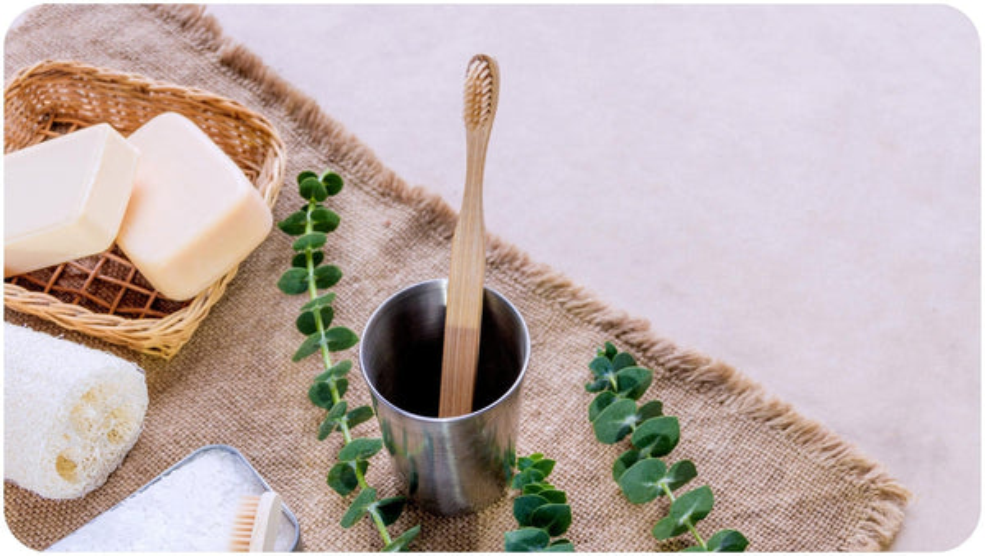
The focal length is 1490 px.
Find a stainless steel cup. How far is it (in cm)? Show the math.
Location: (416, 392)
Edges: (424, 282), (467, 510)
Apparent size = √((467 − 424)² + (510 − 282)²) = 232 px
Real size ≈ 10.0 cm
Depth = focal length × real size ÷ apparent size = 1490 × 10.0 ÷ 232 = 64.2 cm
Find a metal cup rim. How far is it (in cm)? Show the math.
Location: (458, 417)
Edges: (360, 360), (529, 356)
Apparent size = √((529 − 360)² + (360 − 356)²) = 169 px
Real size ≈ 7.3 cm
Depth = focal length × real size ÷ apparent size = 1490 × 7.3 ÷ 169 = 64.4 cm
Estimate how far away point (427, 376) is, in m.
0.666
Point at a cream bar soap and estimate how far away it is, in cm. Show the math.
Location: (187, 209)
Edges: (174, 113), (199, 292)
Apparent size = √((199 − 174)² + (292 − 113)²) = 181 px
Real size ≈ 9.0 cm
Depth = focal length × real size ÷ apparent size = 1490 × 9.0 ÷ 181 = 74.1 cm
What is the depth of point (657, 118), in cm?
92.7
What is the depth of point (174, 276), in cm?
72.2
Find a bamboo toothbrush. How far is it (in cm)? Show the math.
Location: (468, 245)
Edges: (455, 415), (485, 54)
Apparent size = √((485 − 455)² + (415 − 54)²) = 362 px
Real size ≈ 14.7 cm
Depth = focal length × real size ÷ apparent size = 1490 × 14.7 ÷ 362 = 60.5 cm
